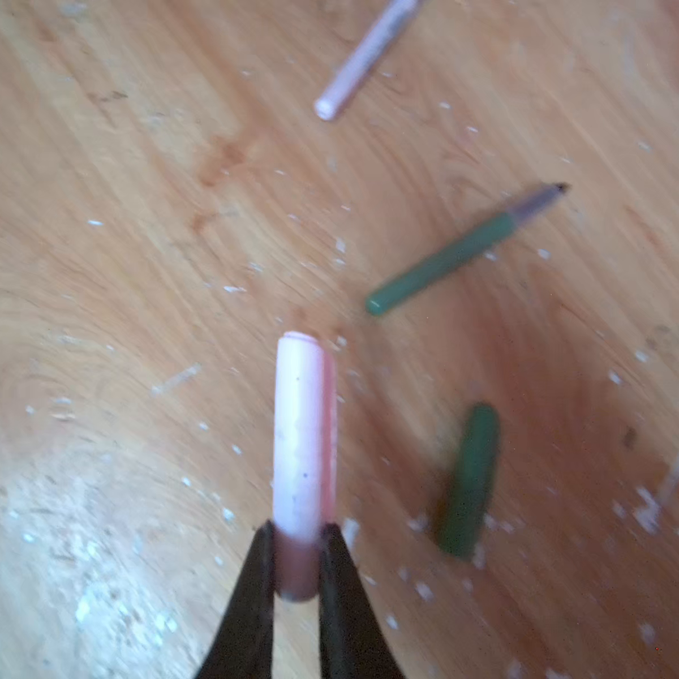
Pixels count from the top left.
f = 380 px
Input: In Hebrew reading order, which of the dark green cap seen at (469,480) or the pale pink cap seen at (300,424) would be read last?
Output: the pale pink cap
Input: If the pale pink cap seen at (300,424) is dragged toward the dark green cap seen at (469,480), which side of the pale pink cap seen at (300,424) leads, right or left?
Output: right
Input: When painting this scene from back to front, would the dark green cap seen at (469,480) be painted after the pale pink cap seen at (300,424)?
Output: no
